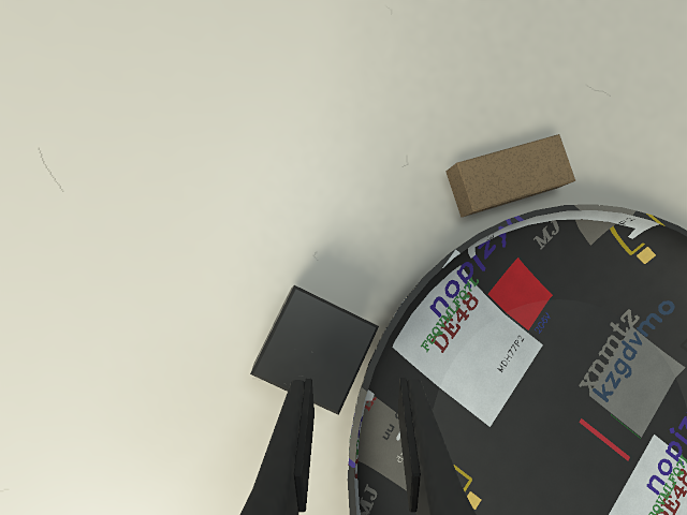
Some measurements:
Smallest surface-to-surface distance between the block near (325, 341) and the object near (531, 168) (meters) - 0.075 m
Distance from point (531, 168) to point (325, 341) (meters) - 0.137 m
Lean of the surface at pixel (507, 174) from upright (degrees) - 90°
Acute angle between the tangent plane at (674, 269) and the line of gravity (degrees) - 54°
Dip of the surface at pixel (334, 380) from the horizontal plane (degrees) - 0°
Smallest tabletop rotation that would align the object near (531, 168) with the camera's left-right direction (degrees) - 18°
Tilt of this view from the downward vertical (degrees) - 11°
